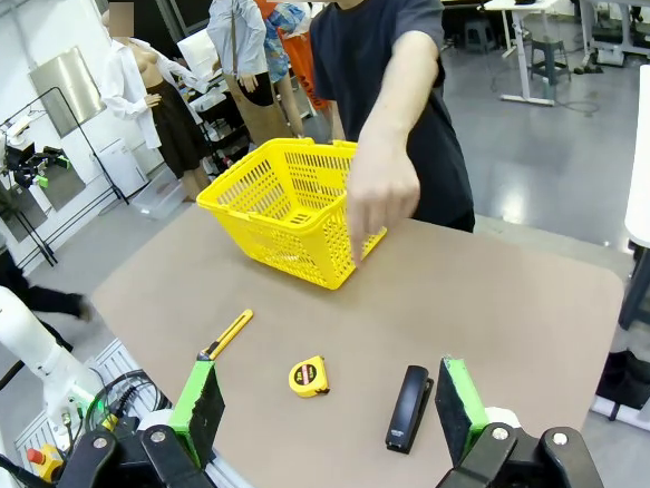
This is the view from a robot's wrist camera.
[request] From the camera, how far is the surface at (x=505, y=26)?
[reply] In camera coordinates, the surface at (x=505, y=26) has a depth of 3931 mm.
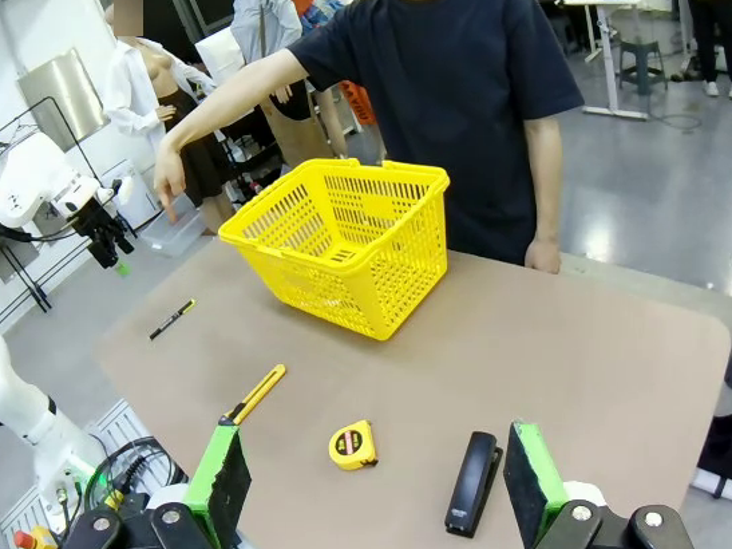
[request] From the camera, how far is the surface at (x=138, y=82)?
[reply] In camera coordinates, the surface at (x=138, y=82) has a depth of 2054 mm.
